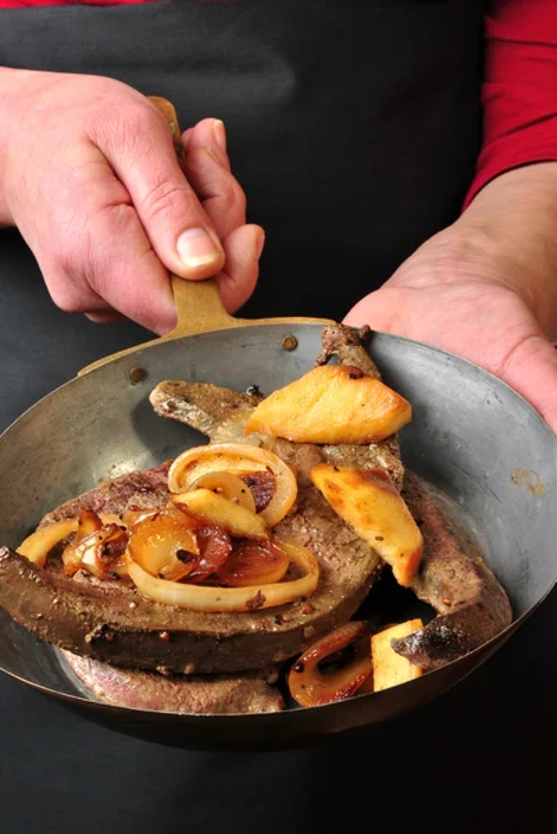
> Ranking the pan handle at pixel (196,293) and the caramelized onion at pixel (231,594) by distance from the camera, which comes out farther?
pan handle
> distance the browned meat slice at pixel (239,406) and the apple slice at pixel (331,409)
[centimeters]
4.8
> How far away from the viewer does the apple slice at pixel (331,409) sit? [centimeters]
55.4
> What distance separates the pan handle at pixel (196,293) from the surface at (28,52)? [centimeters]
18.1
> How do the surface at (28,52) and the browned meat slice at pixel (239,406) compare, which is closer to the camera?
browned meat slice at pixel (239,406)
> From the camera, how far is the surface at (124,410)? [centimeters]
59.4
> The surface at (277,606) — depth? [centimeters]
49.0
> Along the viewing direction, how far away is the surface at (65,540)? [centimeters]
53.0
